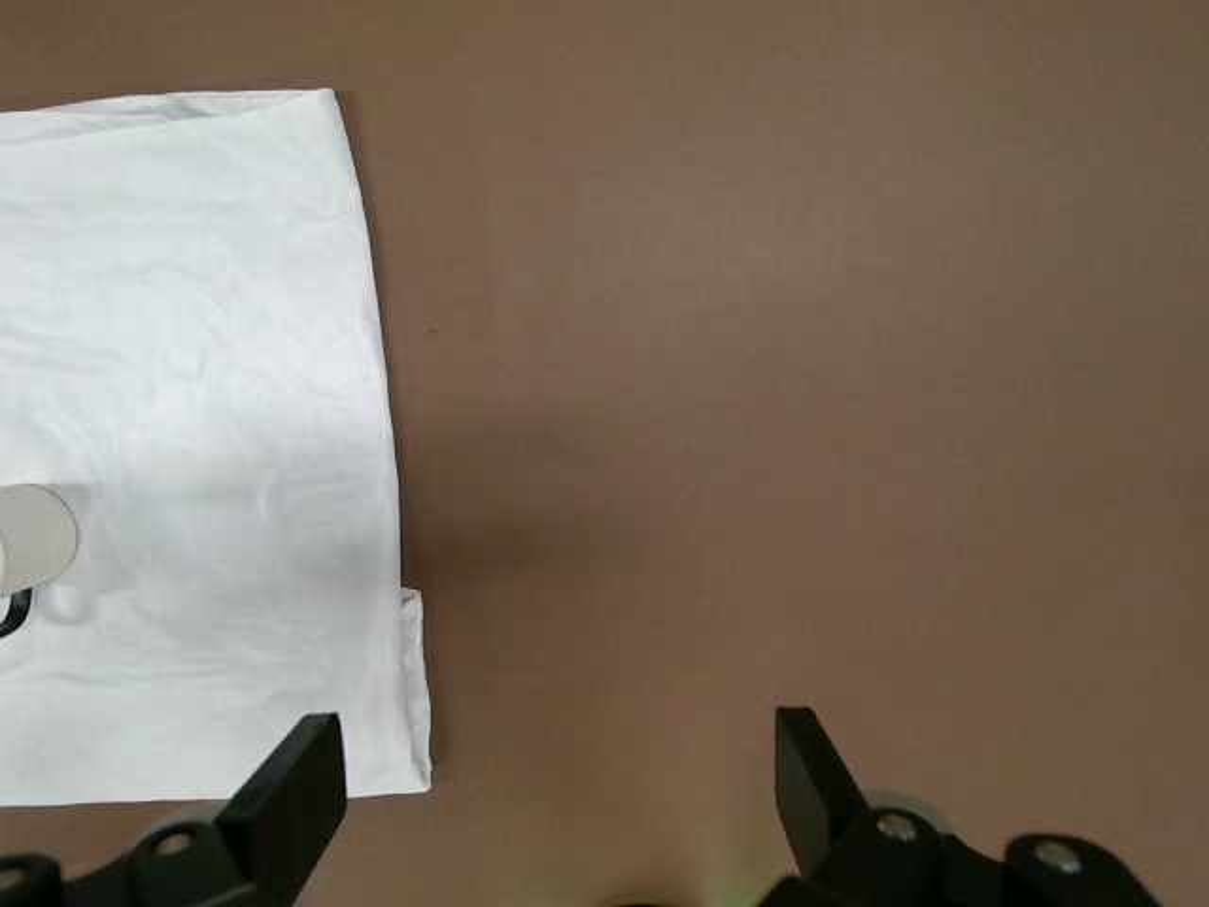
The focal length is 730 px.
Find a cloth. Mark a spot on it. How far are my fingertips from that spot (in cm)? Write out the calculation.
Where the fingertips would meet: at (561, 722), depth ≈ 16.4 cm
Cloth: at (189, 378), depth ≈ 60.8 cm
Forward = object depth - fingertip depth = 60.8 - 16.4 = 44.4 cm
Right of the fingertips ≈ -34.1 cm
Down from the fingertips ≈ -12.5 cm
Distance = √(forward² + right² + down²) = √(44.4² + (-34.1)² + (-12.5)²) = 57.4 cm
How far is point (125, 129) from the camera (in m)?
0.582
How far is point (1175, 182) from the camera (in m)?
0.565
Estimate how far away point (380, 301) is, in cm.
60.1
